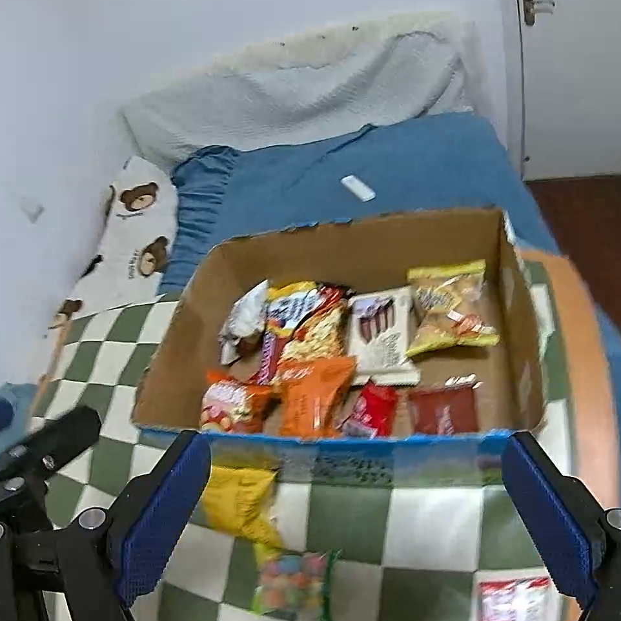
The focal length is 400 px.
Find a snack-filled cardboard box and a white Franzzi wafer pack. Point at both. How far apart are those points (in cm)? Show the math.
Snack-filled cardboard box: pixel (369, 255), depth ≈ 45.8 cm
White Franzzi wafer pack: pixel (380, 316), depth ≈ 43.4 cm
Gap across the image ≈ 7.2 cm
Depth gap = 45.8 - 43.4 = 2.4 cm
Distance = √(gap across the image² + depth gap²) = √(7.2² + 2.4²) = 7.6 cm
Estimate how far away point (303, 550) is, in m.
0.324
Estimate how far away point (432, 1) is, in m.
1.192
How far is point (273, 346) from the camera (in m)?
0.423
